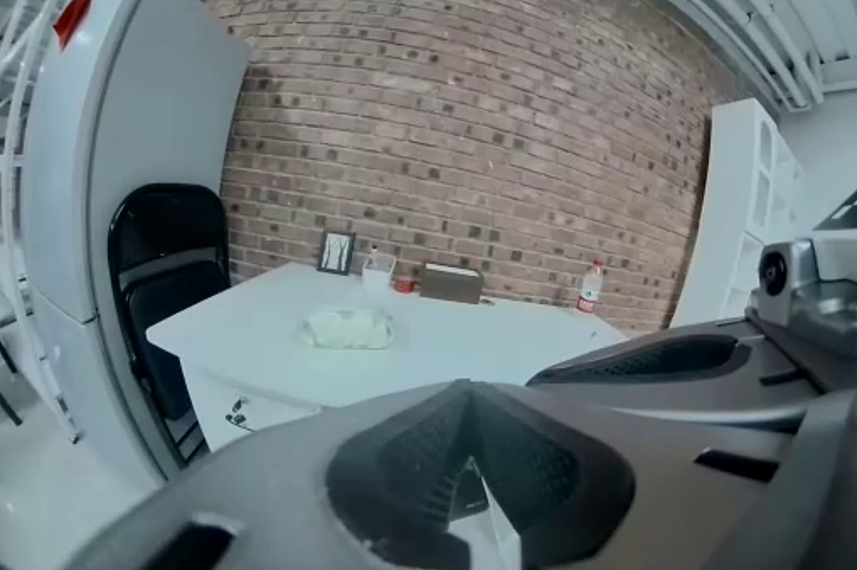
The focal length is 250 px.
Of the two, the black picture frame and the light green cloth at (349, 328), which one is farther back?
The black picture frame
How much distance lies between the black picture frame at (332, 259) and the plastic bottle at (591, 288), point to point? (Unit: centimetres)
91.9cm
